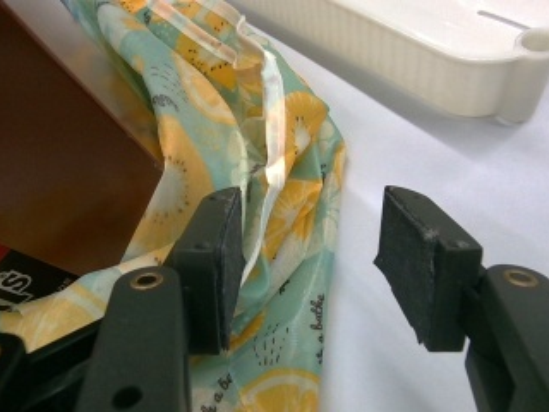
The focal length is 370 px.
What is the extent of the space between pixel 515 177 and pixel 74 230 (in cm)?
16.8

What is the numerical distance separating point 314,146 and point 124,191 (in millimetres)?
79

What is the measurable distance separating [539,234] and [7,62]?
173 millimetres

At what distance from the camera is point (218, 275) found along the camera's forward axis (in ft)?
0.245

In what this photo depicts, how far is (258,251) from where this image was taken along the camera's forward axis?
111 mm

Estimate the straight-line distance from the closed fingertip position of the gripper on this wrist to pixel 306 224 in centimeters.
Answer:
4.4

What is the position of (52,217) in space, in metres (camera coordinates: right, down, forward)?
(-0.065, 0.003, 0.112)

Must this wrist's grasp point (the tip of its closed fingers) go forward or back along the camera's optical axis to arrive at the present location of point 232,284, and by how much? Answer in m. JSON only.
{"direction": "back", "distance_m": 0.027}

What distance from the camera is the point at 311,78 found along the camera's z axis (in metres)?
0.219

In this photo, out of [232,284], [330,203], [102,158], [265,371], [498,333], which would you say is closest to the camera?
[498,333]

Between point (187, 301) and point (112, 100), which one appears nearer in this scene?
point (187, 301)

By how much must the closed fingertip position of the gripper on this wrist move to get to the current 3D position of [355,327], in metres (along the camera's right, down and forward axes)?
(0.017, 0.040, 0.029)

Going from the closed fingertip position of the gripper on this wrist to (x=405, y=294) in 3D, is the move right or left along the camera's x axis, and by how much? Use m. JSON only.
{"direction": "right", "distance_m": 0.018}

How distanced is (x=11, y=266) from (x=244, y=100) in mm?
118

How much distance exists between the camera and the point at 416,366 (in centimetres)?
12.8

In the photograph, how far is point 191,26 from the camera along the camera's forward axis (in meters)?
0.206

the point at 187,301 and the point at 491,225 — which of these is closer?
the point at 187,301

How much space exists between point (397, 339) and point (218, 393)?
2.62 inches

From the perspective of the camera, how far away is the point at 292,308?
141mm

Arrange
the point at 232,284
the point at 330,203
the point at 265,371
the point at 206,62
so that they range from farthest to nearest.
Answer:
the point at 206,62
the point at 330,203
the point at 265,371
the point at 232,284

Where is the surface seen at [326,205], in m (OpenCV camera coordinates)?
(0.023, 0.000, 0.164)

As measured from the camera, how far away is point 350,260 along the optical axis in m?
0.156

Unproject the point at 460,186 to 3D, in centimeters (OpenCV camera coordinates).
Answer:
(8.0, -0.9, 15.7)

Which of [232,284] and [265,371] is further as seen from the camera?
[265,371]

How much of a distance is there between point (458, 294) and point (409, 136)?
0.396ft

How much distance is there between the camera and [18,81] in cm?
8.6

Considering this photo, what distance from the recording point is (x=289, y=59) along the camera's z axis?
23.4 centimetres
